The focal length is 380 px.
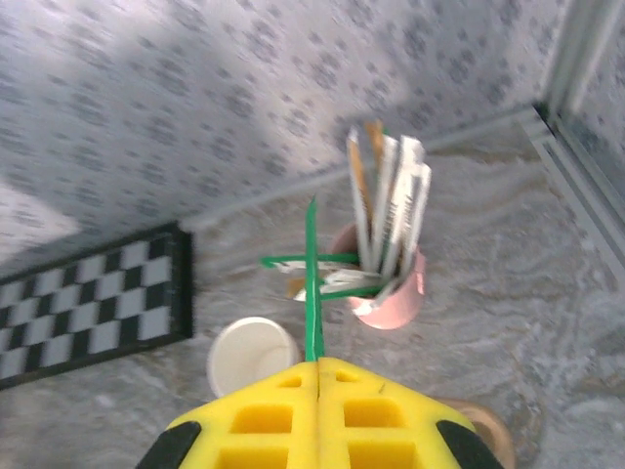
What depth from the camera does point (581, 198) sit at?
0.484 m

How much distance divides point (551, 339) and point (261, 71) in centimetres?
45.3

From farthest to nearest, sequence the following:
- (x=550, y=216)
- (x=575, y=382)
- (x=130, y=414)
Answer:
(x=130, y=414), (x=550, y=216), (x=575, y=382)

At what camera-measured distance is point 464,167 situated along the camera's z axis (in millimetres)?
545

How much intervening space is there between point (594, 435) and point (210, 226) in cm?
55.3

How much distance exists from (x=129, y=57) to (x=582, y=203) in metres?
0.573

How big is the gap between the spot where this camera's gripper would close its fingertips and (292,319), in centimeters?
42.3

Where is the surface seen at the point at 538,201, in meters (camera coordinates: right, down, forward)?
(0.291, -0.043, 0.490)

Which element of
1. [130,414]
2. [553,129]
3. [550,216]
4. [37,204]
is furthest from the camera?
[37,204]

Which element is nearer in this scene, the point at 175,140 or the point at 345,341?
the point at 345,341

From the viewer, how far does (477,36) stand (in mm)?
471

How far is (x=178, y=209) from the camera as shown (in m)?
0.653

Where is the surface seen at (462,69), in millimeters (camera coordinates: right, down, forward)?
(200, -222, 509)

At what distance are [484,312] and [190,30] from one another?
45.8cm

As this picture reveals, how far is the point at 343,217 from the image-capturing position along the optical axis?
56.3 centimetres

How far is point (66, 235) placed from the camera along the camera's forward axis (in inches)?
26.06

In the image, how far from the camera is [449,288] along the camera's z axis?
18.52 inches

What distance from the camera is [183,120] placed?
50.3 cm

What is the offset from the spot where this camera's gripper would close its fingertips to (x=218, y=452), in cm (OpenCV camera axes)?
(-1.5, -0.3, -3.7)

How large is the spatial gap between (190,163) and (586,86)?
56.6 centimetres

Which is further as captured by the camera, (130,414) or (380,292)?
(130,414)

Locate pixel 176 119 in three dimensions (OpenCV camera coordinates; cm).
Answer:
(-18.1, -15.2, 50.0)

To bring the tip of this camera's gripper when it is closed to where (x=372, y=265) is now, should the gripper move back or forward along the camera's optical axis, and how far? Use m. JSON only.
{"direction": "forward", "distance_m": 0.324}

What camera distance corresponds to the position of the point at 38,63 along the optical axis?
411 mm

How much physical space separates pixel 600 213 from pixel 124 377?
670mm

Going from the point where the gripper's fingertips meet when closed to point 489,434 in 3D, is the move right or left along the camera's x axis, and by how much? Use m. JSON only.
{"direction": "right", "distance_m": 0.158}

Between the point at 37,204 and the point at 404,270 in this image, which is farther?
the point at 37,204
